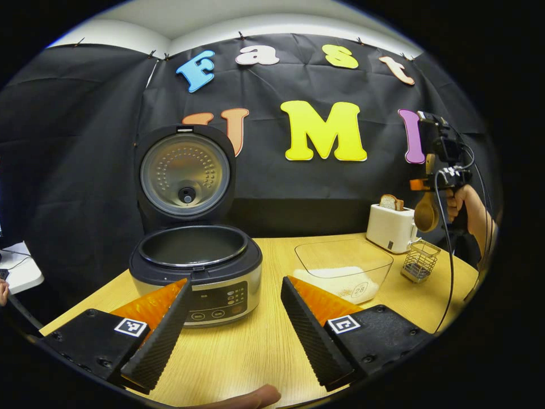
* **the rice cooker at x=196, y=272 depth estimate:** 18.6 cm
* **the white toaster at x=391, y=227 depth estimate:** 51.0 cm
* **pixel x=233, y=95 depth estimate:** 65.0 cm
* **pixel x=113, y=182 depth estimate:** 55.3 cm
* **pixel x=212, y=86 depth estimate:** 64.7 cm
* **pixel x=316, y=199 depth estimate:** 66.8 cm
